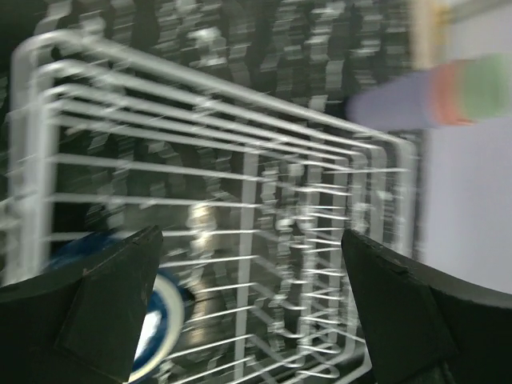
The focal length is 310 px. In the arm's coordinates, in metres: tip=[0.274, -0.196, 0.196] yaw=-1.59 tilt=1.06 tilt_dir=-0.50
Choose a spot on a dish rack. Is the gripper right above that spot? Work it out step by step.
Dish rack: pixel (251, 180)
Going straight down, the gripper lands at: (128, 216)
Error right in the picture ≈ 0.146 m
Error up in the picture ≈ 0.042 m
Picture right, in the arm's axes = (cos(yaw), sin(yaw)) = (cos(-1.59), sin(-1.59)) = (-0.019, -1.000)
Picture up, in the arm's axes = (-sin(yaw), cos(yaw)) = (1.000, -0.019)
Move = error right · picture right + error up · picture up = 0.146 · (-0.019, -1.000) + 0.042 · (1.000, -0.019) = (0.039, -0.147) m
New position = tip + move = (0.274, -0.196) + (0.039, -0.147) = (0.313, -0.343) m
Distance to move = √(0.039² + (-0.147)²) = 0.152 m
Lined up (within 0.02 m)? 0.152 ≥ 0.02, so no
